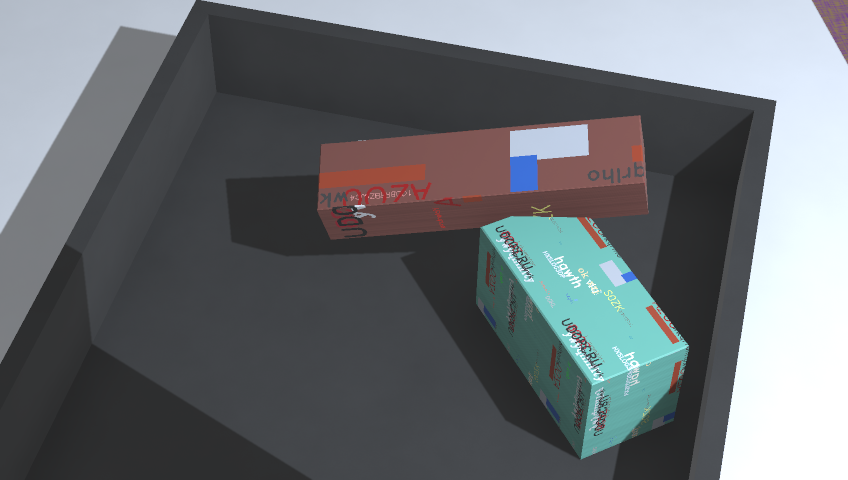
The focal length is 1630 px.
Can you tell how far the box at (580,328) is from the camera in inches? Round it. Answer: 37 inches
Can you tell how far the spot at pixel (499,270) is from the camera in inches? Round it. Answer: 39 inches
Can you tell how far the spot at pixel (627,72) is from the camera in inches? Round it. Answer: 47 inches
